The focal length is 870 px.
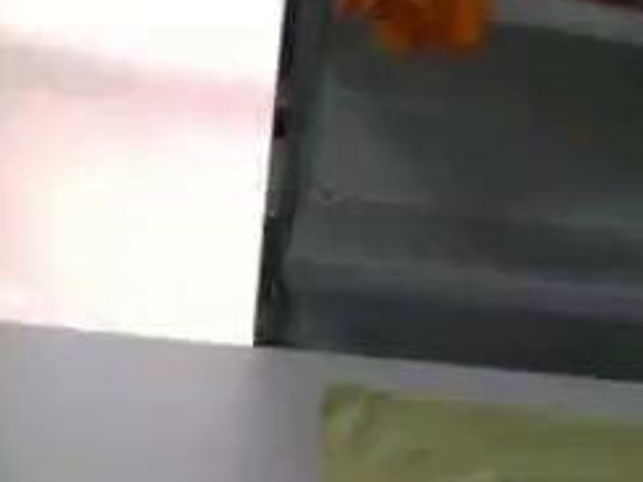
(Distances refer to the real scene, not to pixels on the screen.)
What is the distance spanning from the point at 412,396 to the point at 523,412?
0.232 feet

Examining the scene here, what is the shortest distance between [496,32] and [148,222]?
2.426 ft

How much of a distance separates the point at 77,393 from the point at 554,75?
114.6cm

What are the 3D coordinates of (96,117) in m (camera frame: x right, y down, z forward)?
(-0.404, -0.223, 1.692)

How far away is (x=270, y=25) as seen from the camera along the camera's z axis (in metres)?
1.610

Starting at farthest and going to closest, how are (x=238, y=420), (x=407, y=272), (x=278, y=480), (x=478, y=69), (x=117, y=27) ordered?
(x=117, y=27) → (x=478, y=69) → (x=407, y=272) → (x=238, y=420) → (x=278, y=480)

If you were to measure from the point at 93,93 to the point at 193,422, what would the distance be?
4.300ft

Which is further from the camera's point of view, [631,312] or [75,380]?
[631,312]

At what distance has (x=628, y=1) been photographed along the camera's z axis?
1.185 m

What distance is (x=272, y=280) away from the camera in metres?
1.038

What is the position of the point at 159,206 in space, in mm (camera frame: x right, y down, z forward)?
(-296, -61, 1707)

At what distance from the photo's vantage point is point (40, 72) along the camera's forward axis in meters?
1.694

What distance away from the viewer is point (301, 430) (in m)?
0.473

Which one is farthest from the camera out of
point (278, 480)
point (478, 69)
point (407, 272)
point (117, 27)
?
point (117, 27)

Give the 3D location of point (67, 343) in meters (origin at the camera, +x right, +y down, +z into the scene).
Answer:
(-0.157, 0.066, 0.570)

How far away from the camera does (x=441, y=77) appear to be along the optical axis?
4.755 ft

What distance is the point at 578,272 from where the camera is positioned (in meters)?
1.226

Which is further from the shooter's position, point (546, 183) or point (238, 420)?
point (546, 183)

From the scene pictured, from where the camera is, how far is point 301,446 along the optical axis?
0.454m

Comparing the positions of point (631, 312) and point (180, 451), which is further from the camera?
point (631, 312)

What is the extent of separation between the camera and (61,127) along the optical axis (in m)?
1.708

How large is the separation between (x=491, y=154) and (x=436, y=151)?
9.5cm

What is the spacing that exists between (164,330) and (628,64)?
0.992 meters
